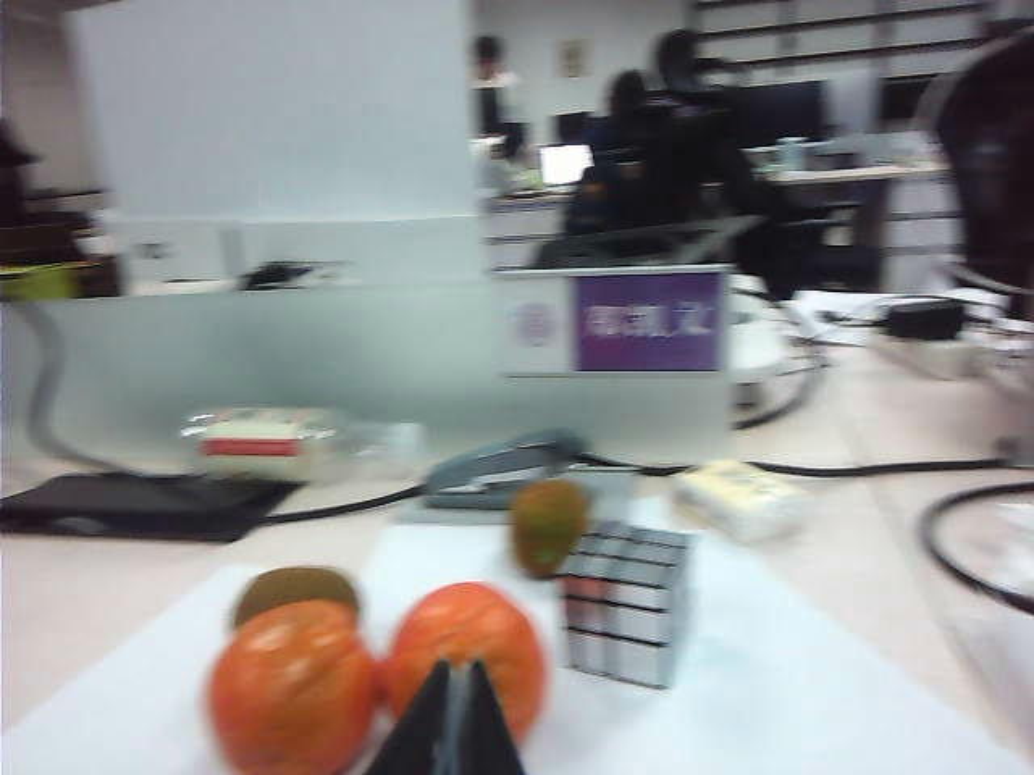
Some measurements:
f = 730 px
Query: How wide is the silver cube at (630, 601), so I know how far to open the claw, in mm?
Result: 73 millimeters
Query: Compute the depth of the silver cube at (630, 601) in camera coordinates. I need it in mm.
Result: 364 millimeters
